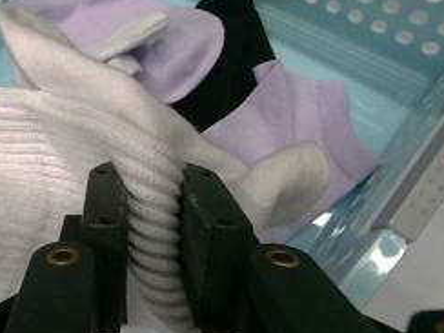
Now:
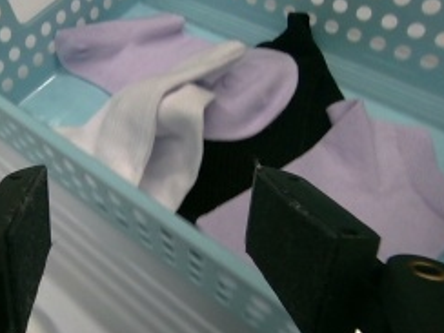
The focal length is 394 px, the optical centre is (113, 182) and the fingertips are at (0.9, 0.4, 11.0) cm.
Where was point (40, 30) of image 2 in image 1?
out of view
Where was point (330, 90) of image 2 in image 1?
[257, 50]
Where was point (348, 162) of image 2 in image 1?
[268, 121]
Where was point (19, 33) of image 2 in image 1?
out of view
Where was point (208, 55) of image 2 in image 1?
[134, 27]
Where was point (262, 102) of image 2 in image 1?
[188, 69]
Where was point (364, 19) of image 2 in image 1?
out of view
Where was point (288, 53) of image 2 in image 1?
[217, 16]
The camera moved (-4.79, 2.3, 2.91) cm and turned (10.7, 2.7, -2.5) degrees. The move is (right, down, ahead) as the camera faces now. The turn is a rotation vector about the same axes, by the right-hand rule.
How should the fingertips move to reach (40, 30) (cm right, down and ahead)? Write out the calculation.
Match in image 1: out of view, so can't triangulate
Depth ~ 27.4 cm
Right of the camera = (x - centre x) * depth / focal length = (40 - 113) * 27.4 / 394 = -5.1 cm
Down from the camera = (y - centre y) * depth / focal length = (30 - 182) * 27.4 / 394 = -10.6 cm
From the fingertips = (right, down, depth) - fingertips = (-5.1, -10.6, 27.4) - (0.9, 0.4, 11.0) = (-6.0, -11.0, 16.4) cm
Would the fingertips close on that exact spot? no
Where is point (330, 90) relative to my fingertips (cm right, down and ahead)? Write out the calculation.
Match in image 1: (257, 50)
Lens distortion: small
Corrected for the turn = (257, 50) rotated by (-10.7, -2.7, 2.5) degrees = (235, 135)
Disparity in x = 235 - 330 = -95 px
Pixels from centre = 235 - 113 = 122 px
Depth = (focal length * move right - pixels from centre * move ahead) / disparity = (394 * (-4.79) - 122 * 2.91) / (-95) = (-1887.26 - 355.02) / (-95) = -2242.28 / (-95) = 23.6 cm
Right of the camera = (x - centre x) * depth / focal length = (330 - 113) * 23.6 / 394 = 13.0 cm
Down from the camera = (y - centre y) * depth / focal length = (90 - 182) * 23.6 / 394 = -5.5 cm
From the fingertips = (right, down, depth) - fingertips = (13.0, -5.5, 23.6) - (0.9, 0.4, 11.0) = (12.1, -5.9, 12.6) cm
Would the fingertips close on that exact spot? no
